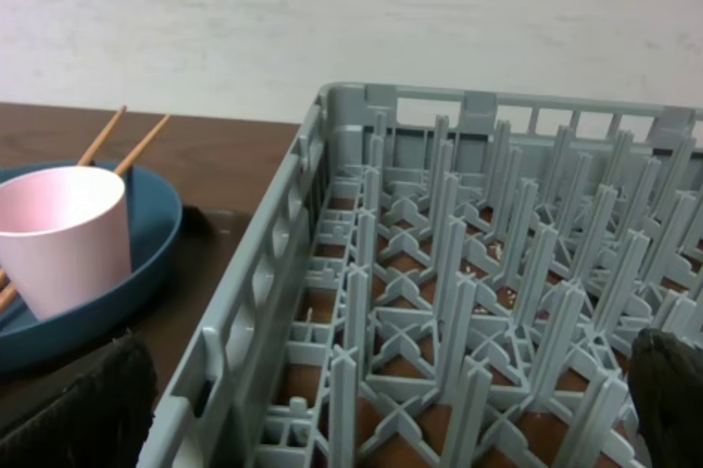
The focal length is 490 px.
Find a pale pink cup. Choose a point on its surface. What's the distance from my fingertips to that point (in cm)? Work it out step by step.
Where the fingertips would meet: at (379, 375), depth: about 9.5 cm
Pale pink cup: at (48, 216), depth: about 30.2 cm
Forward = object depth - fingertip depth = 30.2 - 9.5 = 20.7 cm
Right of the fingertips: about -20.9 cm
Down from the fingertips: about -2.3 cm
Straight-line distance = sqrt(forward^2 + right^2 + down^2) = sqrt(20.7^2 + (-20.9)^2 + (-2.3)^2) = 29.5 cm
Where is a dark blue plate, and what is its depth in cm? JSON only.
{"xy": [24, 340], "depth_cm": 24.9}
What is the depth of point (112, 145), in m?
0.54
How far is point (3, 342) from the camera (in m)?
0.24
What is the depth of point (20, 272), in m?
0.27
